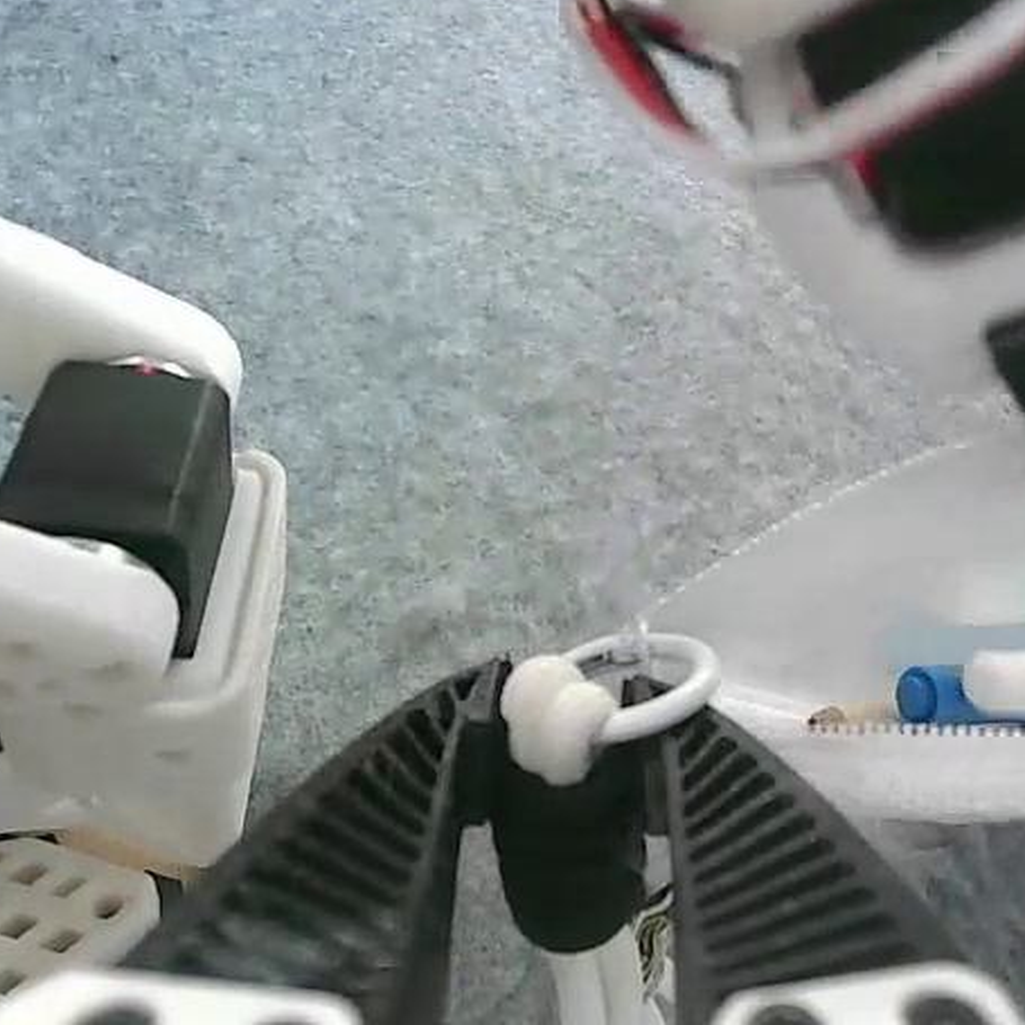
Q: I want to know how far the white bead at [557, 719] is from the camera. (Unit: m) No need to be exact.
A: 0.11 metres.
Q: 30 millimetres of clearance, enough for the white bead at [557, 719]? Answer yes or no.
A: Yes.
